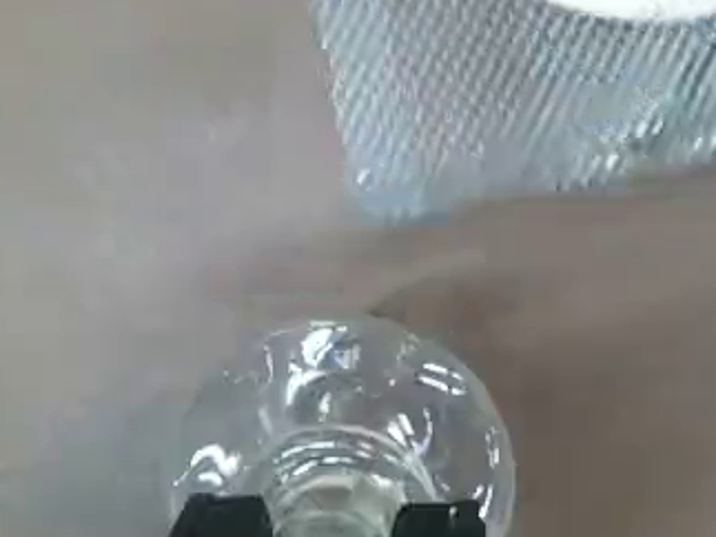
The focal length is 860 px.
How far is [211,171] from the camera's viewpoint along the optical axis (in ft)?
0.92

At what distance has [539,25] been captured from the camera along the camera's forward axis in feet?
0.48

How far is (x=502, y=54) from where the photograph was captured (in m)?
0.15

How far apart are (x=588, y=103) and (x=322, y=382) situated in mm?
89

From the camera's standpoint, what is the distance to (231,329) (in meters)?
0.28

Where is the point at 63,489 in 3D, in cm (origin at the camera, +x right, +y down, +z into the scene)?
(-9.7, 7.3, 28.5)

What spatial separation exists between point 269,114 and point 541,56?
0.474ft

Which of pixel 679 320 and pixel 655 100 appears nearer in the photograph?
pixel 655 100

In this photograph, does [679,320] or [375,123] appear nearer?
[375,123]

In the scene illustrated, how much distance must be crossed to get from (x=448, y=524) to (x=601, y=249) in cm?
16.8

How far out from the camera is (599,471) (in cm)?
28.1

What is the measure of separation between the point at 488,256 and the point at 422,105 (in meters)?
0.14

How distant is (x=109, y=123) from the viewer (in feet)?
0.92

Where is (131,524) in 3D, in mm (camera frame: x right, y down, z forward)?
(-75, 85, 285)

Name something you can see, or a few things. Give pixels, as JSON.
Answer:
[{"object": "alcohol lamp", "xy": [346, 433]}]

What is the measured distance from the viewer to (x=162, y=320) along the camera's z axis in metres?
0.28

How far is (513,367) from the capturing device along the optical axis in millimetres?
280

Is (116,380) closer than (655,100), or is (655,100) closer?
(655,100)
